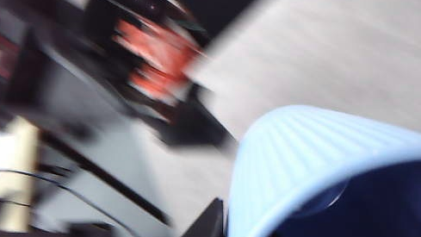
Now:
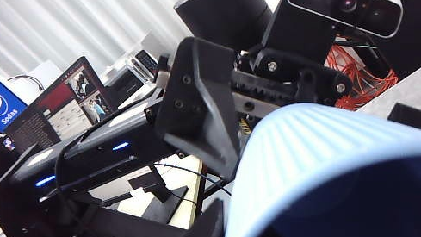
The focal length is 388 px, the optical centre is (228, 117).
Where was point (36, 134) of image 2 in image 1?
out of view
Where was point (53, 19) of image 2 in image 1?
out of view
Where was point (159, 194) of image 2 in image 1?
out of view
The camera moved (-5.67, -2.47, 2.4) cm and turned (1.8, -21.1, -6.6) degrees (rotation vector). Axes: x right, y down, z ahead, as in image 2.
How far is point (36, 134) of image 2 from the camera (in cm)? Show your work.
In image 1: out of view, so can't triangulate
Estimated depth: about 103.7 cm
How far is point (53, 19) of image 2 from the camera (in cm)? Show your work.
In image 1: out of view, so can't triangulate
Estimated depth: about 255.2 cm
